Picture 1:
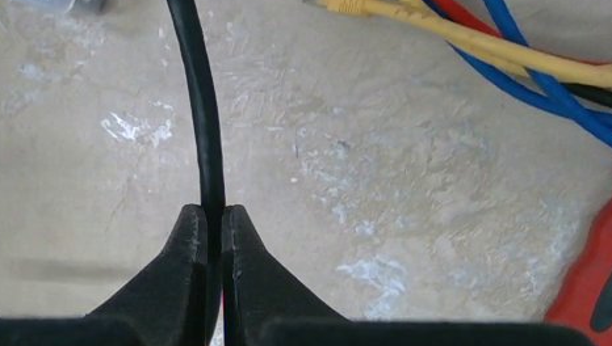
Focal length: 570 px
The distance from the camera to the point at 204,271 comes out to 3.8 inches.
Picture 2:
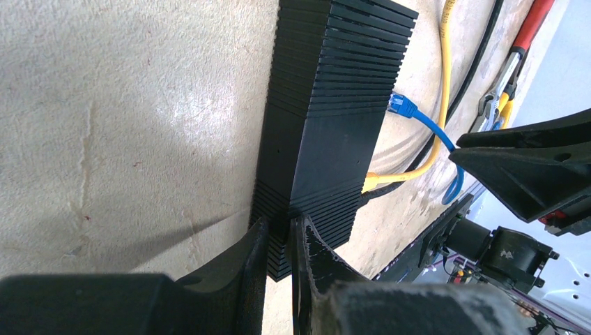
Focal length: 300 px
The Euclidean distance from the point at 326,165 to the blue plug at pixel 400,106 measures 4.0 inches.
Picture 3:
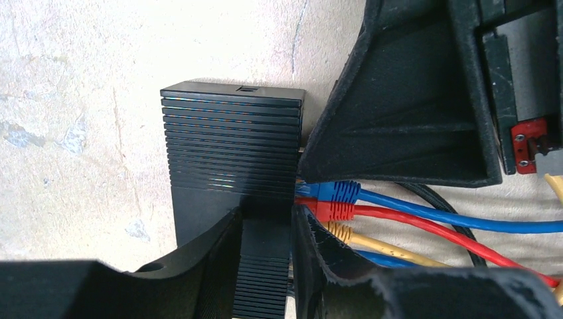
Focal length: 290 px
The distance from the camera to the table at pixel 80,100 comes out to 6.4 inches.
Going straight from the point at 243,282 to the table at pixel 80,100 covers 5.6 inches.
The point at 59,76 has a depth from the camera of 6.3 inches.
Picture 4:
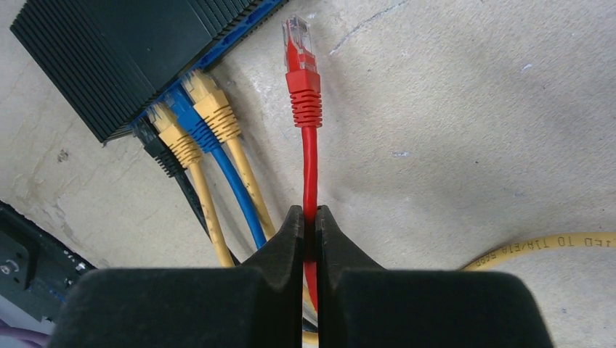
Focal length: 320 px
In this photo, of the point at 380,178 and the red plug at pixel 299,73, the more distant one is the point at 380,178.
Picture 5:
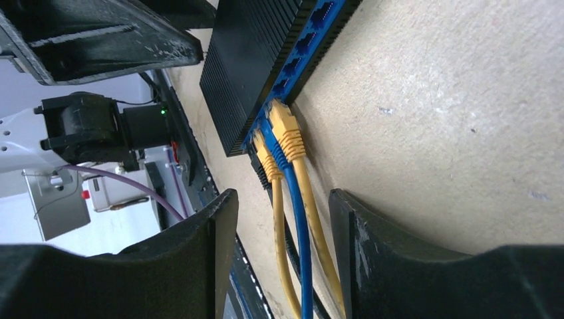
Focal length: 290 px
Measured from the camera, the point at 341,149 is 5.6 inches away.
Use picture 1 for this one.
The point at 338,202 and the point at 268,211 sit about 1.4 inches from each other.
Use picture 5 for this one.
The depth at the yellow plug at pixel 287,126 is 5.9 inches.
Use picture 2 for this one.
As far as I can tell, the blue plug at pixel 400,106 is 8.5 inches from the camera.
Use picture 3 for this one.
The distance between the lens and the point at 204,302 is 2.9 inches.
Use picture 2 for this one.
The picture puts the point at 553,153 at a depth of 8.1 inches.
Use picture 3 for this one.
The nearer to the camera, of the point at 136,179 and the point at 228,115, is the point at 228,115.
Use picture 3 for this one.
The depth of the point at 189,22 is 5.6 inches.
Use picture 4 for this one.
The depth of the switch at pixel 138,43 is 5.2 inches.
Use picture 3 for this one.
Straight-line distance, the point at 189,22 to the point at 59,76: 3.3 inches.
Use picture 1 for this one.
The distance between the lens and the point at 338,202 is 11.3 inches.
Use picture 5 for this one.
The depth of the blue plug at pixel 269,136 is 6.5 inches.
